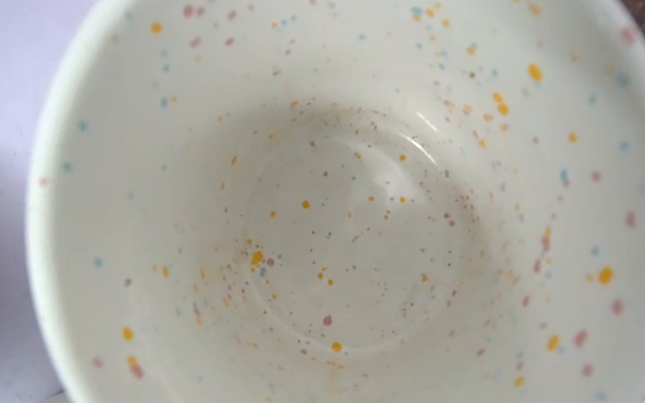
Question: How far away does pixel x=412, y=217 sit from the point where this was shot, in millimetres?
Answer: 130 millimetres

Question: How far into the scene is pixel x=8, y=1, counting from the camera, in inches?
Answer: 6.8 inches

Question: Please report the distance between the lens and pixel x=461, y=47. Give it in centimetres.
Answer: 7.9 centimetres

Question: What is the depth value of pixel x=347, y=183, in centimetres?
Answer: 13.3 centimetres

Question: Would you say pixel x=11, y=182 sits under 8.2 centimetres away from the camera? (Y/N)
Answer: N

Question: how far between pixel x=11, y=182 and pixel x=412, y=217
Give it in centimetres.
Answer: 15.9 centimetres

